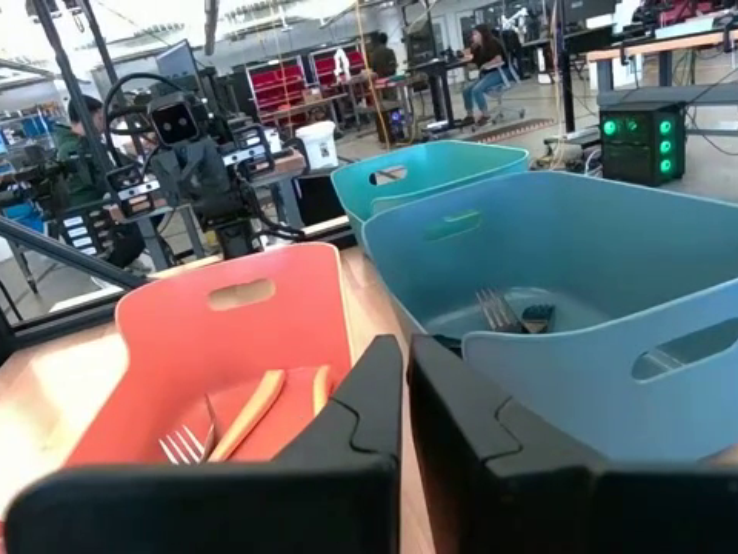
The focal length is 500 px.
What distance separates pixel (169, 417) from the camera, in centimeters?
40.2 centimeters
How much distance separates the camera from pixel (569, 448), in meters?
0.062 meters
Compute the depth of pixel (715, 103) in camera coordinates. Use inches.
113.9 inches
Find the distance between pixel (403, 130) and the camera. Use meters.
5.326 meters
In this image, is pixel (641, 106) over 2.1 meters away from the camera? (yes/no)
yes
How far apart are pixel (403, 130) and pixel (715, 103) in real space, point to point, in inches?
117.1 inches
